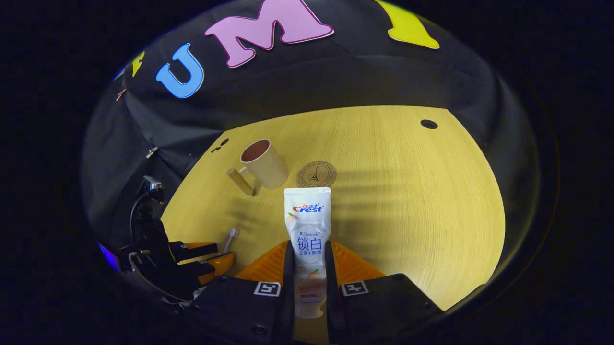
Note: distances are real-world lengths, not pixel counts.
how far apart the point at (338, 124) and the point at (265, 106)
Roughly 31.3 cm.
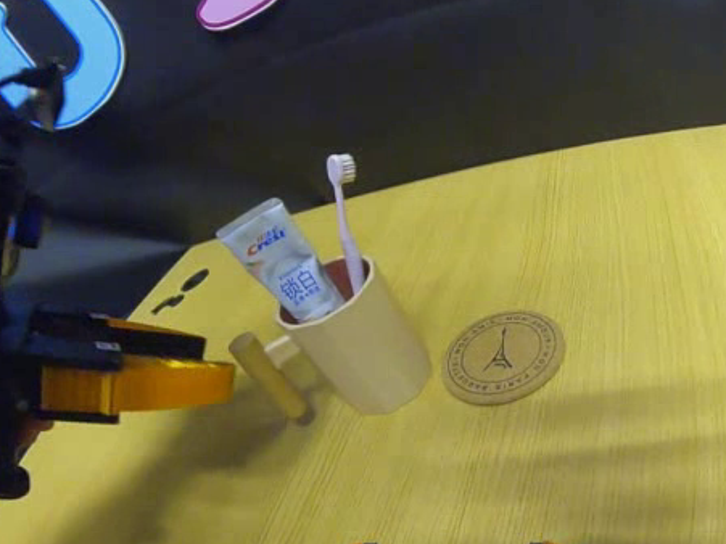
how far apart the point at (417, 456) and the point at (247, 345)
Roughly 13.9 cm.
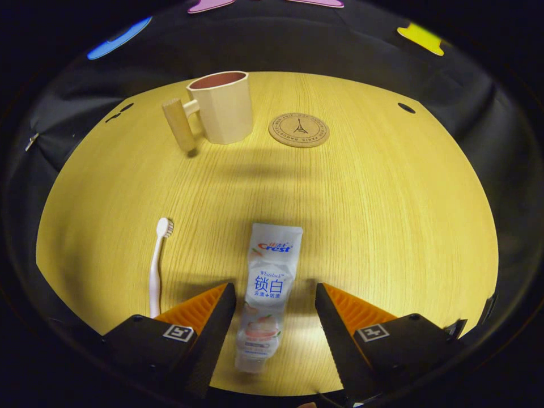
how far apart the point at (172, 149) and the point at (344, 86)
Roughly 43.0 cm.
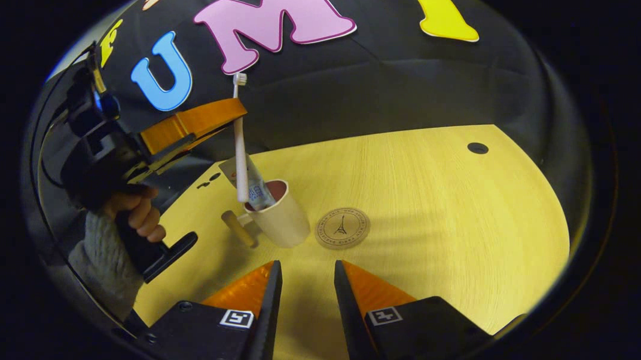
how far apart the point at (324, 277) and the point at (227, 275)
Roughly 17.4 cm.
